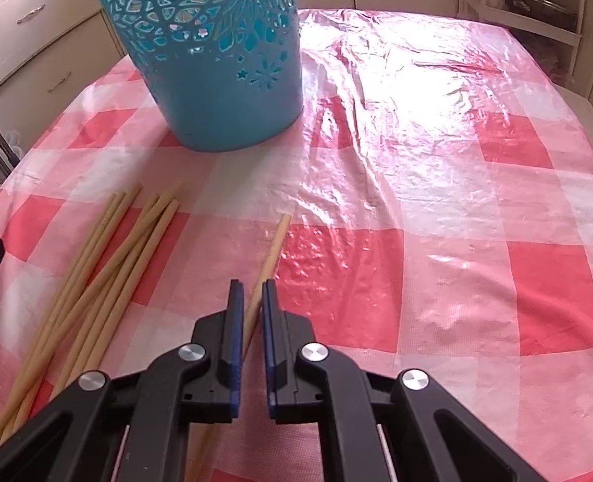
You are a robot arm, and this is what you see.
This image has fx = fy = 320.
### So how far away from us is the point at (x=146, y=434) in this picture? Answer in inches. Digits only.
1.9

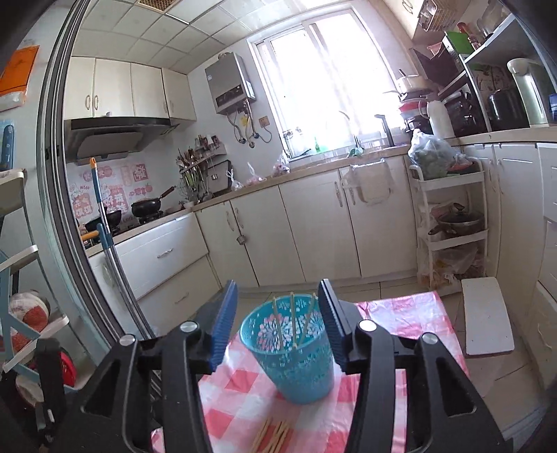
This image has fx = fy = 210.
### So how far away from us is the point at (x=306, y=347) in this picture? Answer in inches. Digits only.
8.9

